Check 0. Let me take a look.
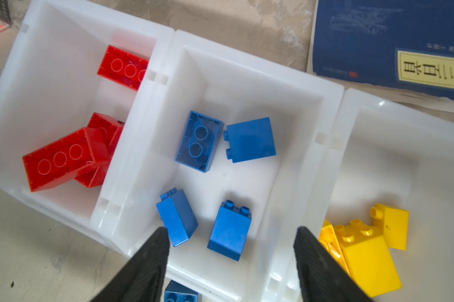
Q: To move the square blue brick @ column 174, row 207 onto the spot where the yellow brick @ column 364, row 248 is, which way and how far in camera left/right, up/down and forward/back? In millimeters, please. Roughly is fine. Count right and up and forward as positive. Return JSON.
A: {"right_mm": 158, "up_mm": -24, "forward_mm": -18}
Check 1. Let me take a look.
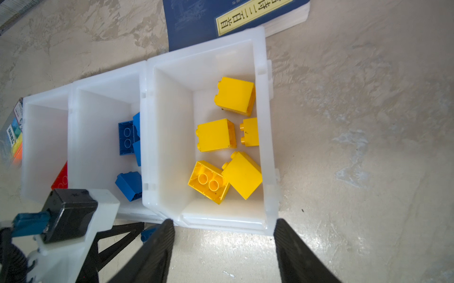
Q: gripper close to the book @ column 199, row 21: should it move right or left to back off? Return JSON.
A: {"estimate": "right"}
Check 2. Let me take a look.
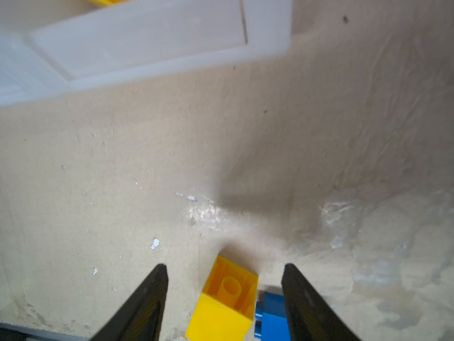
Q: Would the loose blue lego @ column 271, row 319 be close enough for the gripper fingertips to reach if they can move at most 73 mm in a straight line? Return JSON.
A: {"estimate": true}
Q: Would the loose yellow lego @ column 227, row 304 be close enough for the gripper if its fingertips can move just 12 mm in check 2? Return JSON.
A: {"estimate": false}
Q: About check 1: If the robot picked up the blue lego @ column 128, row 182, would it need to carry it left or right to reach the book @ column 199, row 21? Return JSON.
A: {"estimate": "right"}
